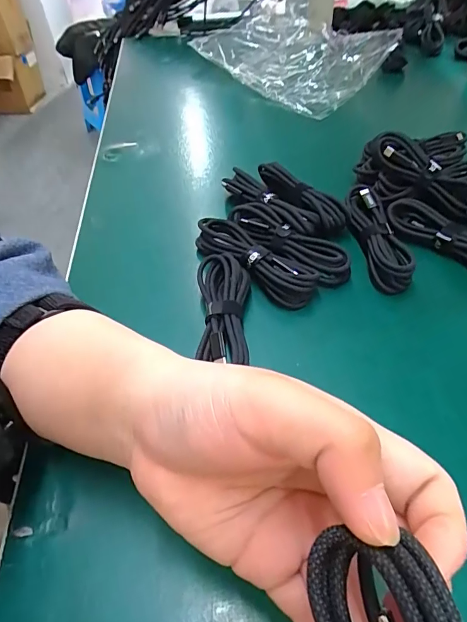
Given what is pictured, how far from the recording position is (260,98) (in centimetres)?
55.7

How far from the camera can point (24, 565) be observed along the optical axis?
0.202 m

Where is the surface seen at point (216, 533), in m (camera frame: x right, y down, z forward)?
(-0.006, 0.080, 0.146)

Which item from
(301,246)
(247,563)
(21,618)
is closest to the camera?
(247,563)

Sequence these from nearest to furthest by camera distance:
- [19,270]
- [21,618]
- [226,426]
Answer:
[226,426] < [21,618] < [19,270]

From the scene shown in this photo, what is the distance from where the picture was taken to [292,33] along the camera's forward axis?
64.3cm

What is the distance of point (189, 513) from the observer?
14.8 cm

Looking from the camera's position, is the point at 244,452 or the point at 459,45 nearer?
the point at 244,452

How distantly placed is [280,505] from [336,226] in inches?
10.04

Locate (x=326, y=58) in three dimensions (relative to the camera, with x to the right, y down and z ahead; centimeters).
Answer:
(13.3, -36.2, 58.5)

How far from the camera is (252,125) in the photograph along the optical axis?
0.516 metres

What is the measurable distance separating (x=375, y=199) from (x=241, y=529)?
0.994 ft

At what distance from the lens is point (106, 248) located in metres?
0.429

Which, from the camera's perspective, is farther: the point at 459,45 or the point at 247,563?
the point at 459,45

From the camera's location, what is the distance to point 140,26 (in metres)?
0.776

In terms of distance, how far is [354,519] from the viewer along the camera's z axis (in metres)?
0.103

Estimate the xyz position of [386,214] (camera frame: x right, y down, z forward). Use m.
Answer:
(0.135, -0.085, 0.361)

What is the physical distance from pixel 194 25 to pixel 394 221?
0.678 m

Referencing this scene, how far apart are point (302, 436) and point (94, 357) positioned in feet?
0.348

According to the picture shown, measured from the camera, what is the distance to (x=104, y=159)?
1.530 ft

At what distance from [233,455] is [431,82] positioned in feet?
2.453

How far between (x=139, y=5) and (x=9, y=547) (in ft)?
2.981

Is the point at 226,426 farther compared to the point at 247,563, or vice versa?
the point at 247,563
